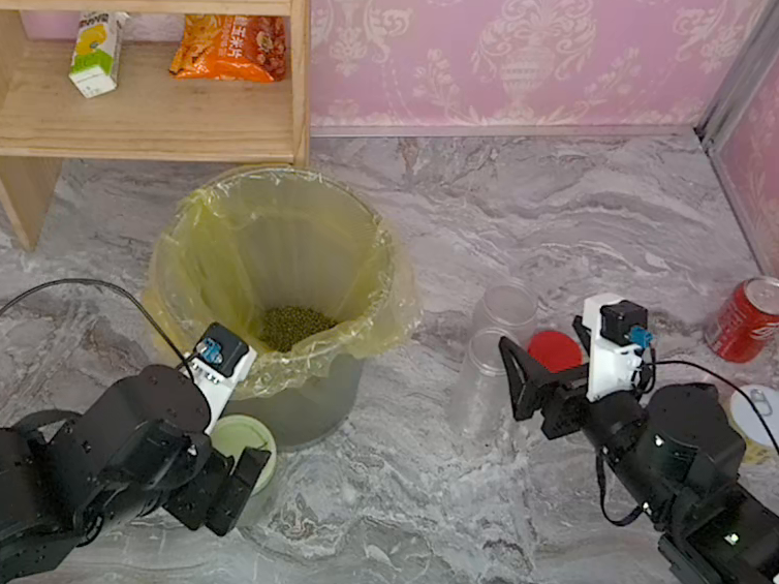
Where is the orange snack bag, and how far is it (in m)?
(213, 48), 0.966 m
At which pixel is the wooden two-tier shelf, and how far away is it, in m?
(68, 27), 0.990 m
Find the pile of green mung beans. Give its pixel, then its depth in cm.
(286, 325), 98.6 cm
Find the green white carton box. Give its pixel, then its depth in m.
(94, 69), 0.945 m
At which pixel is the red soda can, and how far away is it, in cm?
(755, 309), 90.1 cm
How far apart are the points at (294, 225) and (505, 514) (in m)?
0.398
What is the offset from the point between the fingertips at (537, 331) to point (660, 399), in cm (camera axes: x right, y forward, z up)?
4.1, -18.3, -2.4
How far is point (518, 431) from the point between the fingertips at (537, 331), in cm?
19.3
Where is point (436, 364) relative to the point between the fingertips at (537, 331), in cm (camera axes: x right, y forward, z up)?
-7.1, 18.7, -7.3
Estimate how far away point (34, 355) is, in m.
0.986
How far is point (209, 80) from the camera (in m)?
0.978
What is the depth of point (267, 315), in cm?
98.6
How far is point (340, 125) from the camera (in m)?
1.267
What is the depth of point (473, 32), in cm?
110.8
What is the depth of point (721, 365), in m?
0.974
